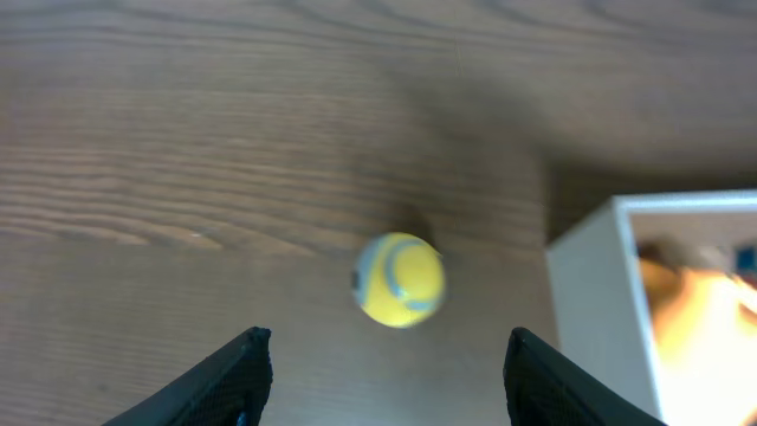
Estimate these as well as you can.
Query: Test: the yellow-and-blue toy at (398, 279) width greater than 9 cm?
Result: No.
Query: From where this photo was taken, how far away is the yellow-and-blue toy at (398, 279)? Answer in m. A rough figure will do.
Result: The depth is 0.22 m.
